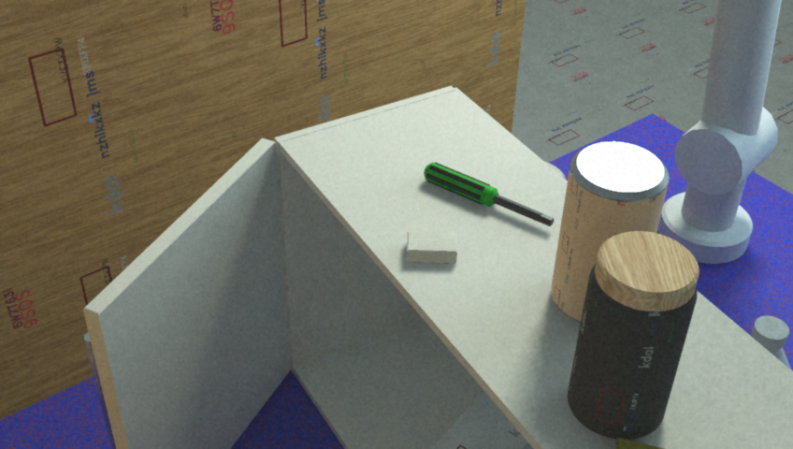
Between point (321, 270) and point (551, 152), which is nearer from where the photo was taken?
point (321, 270)

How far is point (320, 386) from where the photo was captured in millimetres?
1075

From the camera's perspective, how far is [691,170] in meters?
1.203

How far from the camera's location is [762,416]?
67.3 cm

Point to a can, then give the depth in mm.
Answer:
(602,211), 669 mm

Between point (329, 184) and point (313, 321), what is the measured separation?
0.249 m

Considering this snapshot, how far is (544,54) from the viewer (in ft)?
10.598

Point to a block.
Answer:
(431, 247)

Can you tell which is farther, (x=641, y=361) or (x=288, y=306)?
(x=288, y=306)

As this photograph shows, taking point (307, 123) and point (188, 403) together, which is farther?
point (307, 123)

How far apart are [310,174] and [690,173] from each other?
537 mm

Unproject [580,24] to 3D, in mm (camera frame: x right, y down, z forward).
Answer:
(615, -668, 3393)

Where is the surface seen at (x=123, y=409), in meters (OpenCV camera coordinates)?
(-0.217, 0.147, 0.807)

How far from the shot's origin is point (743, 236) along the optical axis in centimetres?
124.6

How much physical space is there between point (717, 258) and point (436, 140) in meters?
0.500

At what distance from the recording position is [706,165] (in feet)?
3.887

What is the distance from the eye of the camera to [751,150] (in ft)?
3.822

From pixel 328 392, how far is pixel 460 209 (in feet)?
1.055

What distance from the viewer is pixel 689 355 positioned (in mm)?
715
